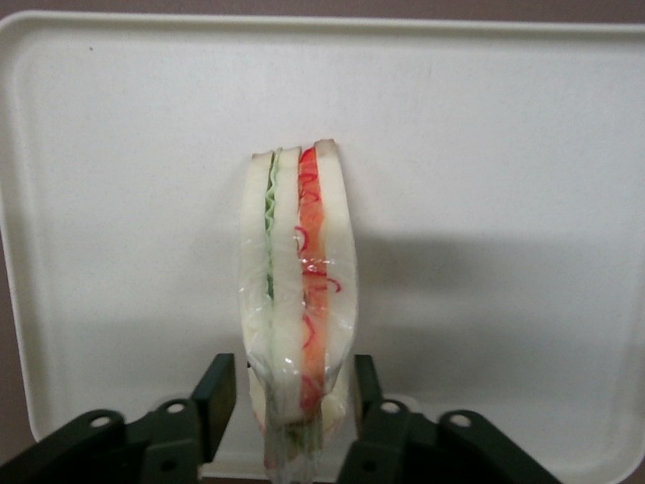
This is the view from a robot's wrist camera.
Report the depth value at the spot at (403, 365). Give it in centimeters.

The spot at (403, 365) sits about 23.7 centimeters away.

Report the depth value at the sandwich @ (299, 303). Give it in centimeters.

The sandwich @ (299, 303) sits about 15.1 centimeters away.

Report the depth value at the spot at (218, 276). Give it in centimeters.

The spot at (218, 276) sits about 22.8 centimeters away.

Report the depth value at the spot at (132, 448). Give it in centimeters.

The spot at (132, 448) sits about 10.4 centimeters away.

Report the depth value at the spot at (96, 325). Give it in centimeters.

The spot at (96, 325) sits about 23.7 centimeters away.

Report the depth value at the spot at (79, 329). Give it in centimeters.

The spot at (79, 329) sits about 23.8 centimeters away.

